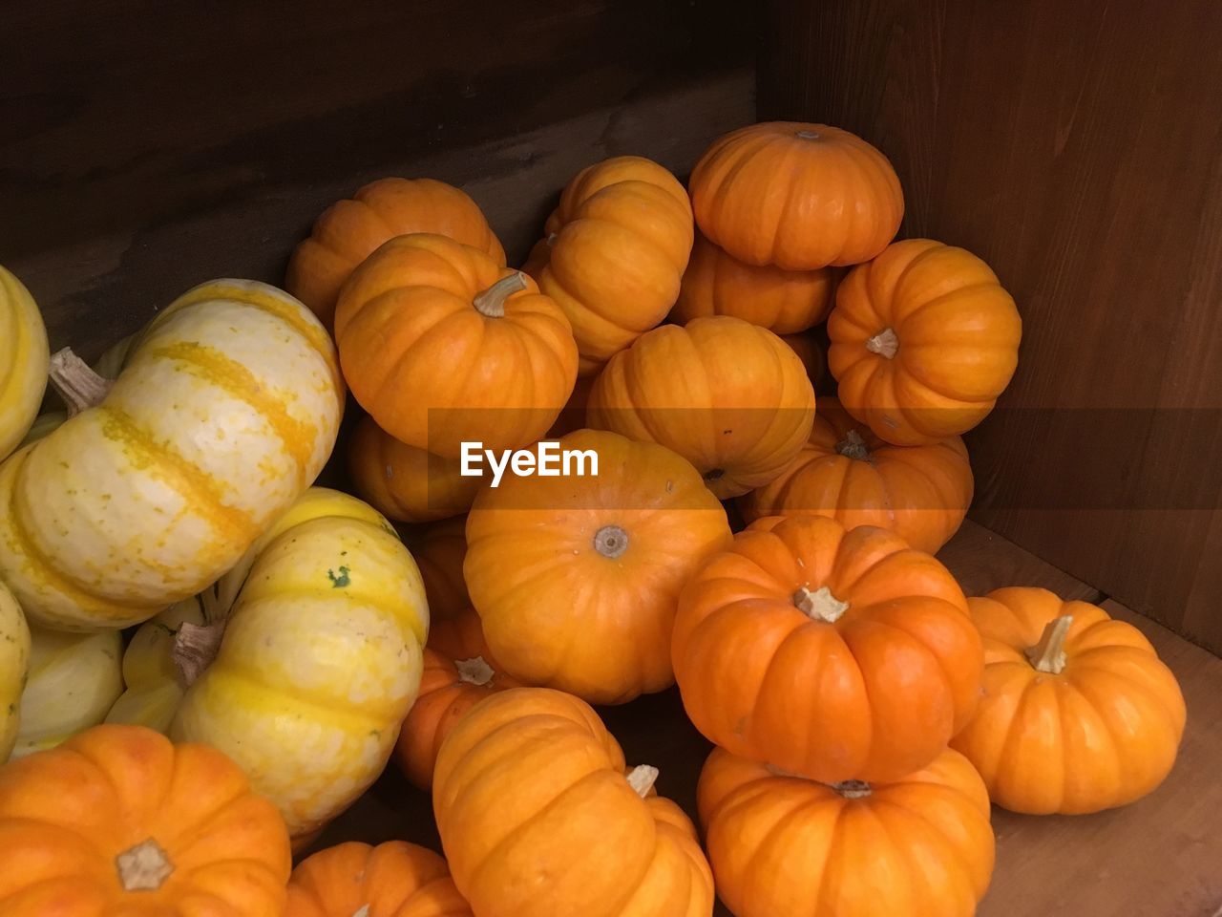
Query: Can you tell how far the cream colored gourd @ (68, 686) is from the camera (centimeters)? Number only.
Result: 44.3
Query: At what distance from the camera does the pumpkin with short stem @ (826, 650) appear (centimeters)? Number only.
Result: 39.9
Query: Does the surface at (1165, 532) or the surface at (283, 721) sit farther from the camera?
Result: surface at (1165, 532)
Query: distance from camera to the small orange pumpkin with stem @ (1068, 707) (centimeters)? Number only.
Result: 44.2
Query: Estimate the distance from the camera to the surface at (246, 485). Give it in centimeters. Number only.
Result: 41.4
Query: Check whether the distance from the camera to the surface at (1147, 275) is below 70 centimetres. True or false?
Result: true
